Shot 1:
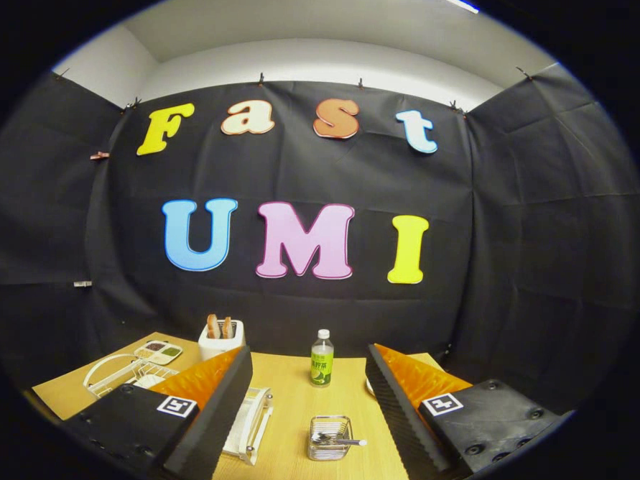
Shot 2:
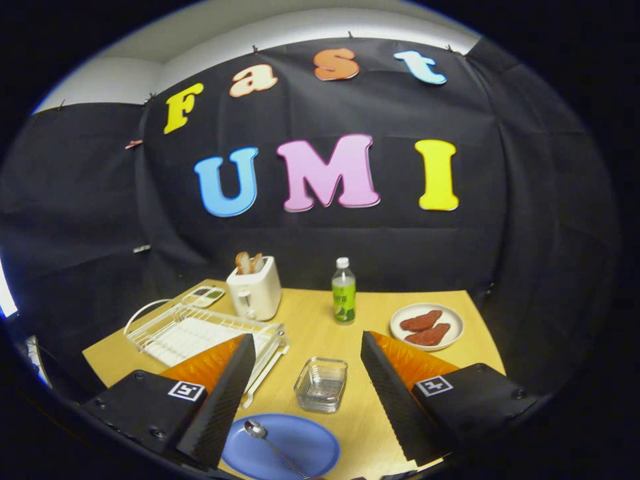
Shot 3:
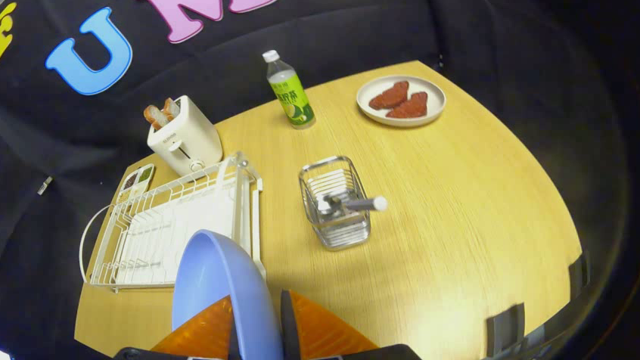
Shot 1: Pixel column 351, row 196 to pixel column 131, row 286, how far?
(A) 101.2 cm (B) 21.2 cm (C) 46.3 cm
(A) 101.2 cm
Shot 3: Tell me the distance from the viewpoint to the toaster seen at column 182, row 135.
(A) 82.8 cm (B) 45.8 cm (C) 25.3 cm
(B) 45.8 cm
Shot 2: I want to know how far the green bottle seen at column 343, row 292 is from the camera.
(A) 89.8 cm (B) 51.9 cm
(B) 51.9 cm
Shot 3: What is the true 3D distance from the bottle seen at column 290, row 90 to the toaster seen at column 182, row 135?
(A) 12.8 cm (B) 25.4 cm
(B) 25.4 cm
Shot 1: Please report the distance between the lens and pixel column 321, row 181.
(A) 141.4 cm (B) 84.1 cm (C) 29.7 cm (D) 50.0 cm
(B) 84.1 cm
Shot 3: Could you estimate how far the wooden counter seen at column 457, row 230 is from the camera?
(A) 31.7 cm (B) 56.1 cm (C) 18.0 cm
(A) 31.7 cm
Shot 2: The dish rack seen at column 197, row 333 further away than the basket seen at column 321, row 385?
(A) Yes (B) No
(A) Yes
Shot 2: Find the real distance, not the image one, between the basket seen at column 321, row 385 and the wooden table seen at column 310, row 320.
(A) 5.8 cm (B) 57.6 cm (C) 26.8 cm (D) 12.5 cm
(C) 26.8 cm
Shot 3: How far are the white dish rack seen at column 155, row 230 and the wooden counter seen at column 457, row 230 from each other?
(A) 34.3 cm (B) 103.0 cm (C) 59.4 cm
(C) 59.4 cm
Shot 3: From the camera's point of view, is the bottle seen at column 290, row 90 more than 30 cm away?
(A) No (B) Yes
(B) Yes
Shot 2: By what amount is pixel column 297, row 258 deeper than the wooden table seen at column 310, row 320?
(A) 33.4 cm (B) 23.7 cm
(B) 23.7 cm
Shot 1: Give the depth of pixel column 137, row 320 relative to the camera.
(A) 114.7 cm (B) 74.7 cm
(B) 74.7 cm
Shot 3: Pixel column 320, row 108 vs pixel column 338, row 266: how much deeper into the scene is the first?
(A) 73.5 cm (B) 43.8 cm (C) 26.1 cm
(C) 26.1 cm
